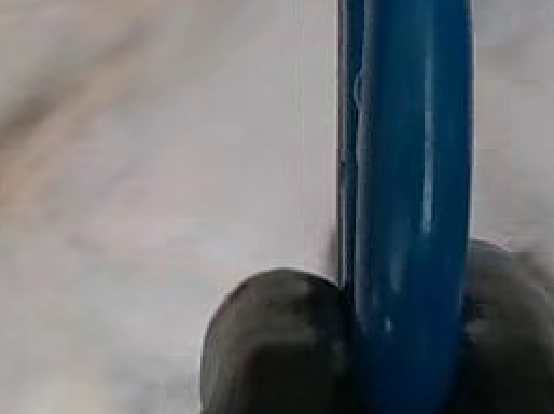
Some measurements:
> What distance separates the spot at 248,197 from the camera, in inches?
Somewhere near 25.2 inches.
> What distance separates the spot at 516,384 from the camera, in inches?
Somewhere near 2.6 inches.
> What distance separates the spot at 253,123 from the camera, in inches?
Somewhere near 25.0 inches.
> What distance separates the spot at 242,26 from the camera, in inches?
Somewhere near 24.8 inches.
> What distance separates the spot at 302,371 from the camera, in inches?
Somewhere near 2.7 inches.
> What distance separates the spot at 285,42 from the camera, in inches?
Somewhere near 24.8 inches.
